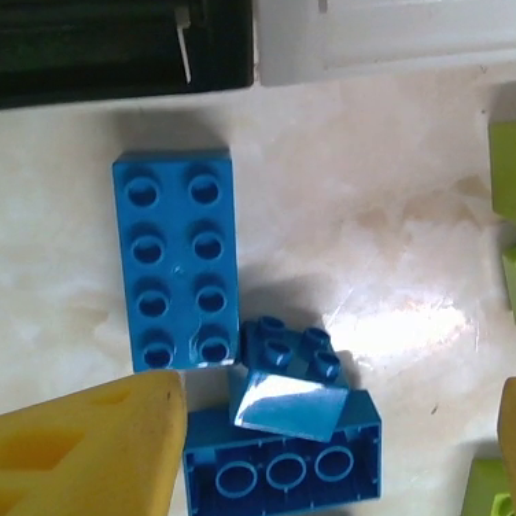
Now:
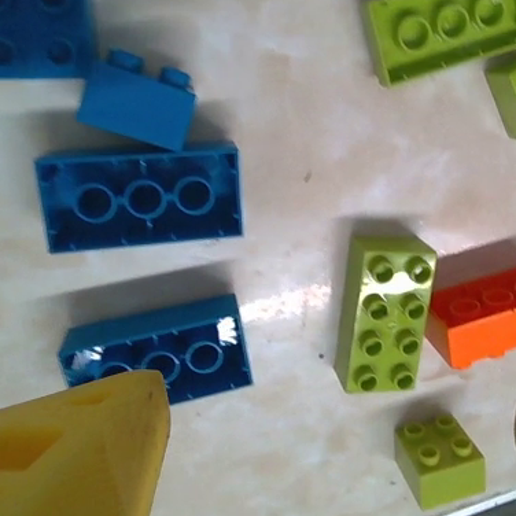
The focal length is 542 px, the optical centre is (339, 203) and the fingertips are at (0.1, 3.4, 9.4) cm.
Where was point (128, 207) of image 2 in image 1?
[268, 480]
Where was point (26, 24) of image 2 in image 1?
[183, 325]
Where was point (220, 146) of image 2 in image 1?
[363, 419]
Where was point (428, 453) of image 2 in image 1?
out of view
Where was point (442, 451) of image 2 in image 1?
out of view
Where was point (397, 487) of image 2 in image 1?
out of view
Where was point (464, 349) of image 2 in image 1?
out of view
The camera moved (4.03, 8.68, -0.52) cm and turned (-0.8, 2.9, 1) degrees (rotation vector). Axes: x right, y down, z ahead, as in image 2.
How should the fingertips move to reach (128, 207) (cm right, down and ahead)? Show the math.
In image 1: (268, 480)
Lens distortion: small
Corrected for the turn = (268, 480) rotated by (0.8, -2.9, -1) degrees = (245, 474)
Disparity in y = 474 − 207 = 267 px
Pixels from centre = 474 − 203 = 271 px
Depth = (focal length × move down − pixels from centre × move ahead) ÷ disparity = (542 × 8.68 − 271 × (-0.52)) ÷ 267 = (4704.56 − (-140.92)) ÷ 267 = 4845.48 ÷ 267 = 18.1 cm
Right of the camera = (x − centre x) × depth ÷ focal length = (128 − 339) × 18.1 ÷ 542 = -7.0 cm
Down from the camera = (y − centre y) × depth ÷ focal length = (207 − 203) × 18.1 ÷ 542 = 0.1 cm
Offset = (right, down, depth) − fingertips = (-7.0, 0.1, 18.1) − (0.1, 3.4, 9.4) = (-7.1, -3.3, 8.7) cm
Is that point where the fingertips would close? no
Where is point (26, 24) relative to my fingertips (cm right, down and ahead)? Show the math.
In image 1: (183, 325)
Lens distortion: small
Corrected for the turn = (183, 325) rotated by (0.8, -2.9, -1) degrees = (155, 322)
Disparity in y = 322 − 24 = 298 px
Pixels from centre = 322 − 203 = 119 px
Depth = (focal length × move down − pixels from centre × move ahead) ÷ disparity = (542 × 8.68 − 119 × (-0.52)) ÷ 298 = (4704.56 − (-61.88)) ÷ 298 = 4766.44 ÷ 298 = 16.0 cm
Right of the camera ≈ -9.4 cm
Down from the camera ≈ -5.4 cm
Offset = (right, down, depth) − fingertips = (-9.4, -5.4, 16.0) − (0.1, 3.4, 9.4) = (-9.5, -8.8, 6.6) cm
Is that point where the fingertips would close? no
